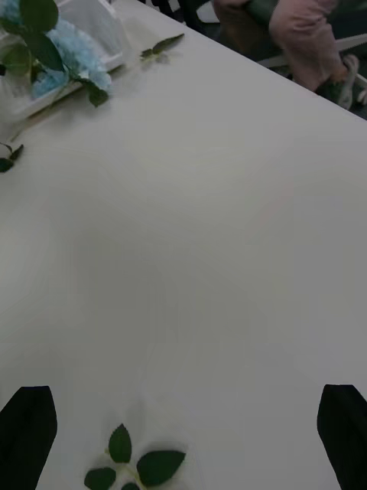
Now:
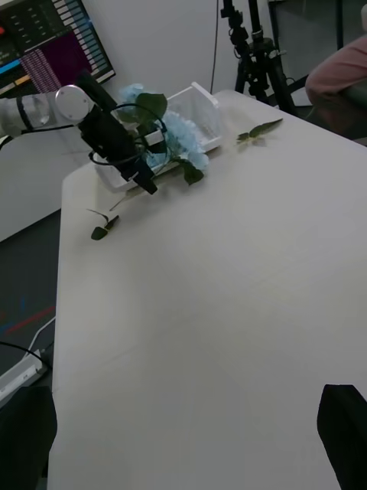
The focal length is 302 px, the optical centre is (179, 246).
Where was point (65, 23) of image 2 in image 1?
out of view
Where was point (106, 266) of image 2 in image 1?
[18, 198]
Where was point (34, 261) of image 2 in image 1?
out of view
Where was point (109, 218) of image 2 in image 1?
[13, 148]
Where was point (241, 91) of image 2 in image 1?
[143, 2]
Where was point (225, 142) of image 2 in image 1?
[127, 59]
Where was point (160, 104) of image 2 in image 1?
[50, 12]
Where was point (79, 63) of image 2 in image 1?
out of view
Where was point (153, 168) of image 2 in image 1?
[52, 90]
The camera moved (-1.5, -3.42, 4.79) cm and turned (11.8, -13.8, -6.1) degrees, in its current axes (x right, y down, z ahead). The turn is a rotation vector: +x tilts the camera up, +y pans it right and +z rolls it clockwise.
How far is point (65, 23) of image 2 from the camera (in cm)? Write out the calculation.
In image 1: out of view, so can't triangulate
Depth ≈ 183.3 cm
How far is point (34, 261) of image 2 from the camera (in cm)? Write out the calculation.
In image 1: out of view, so can't triangulate
Depth ≈ 234.8 cm
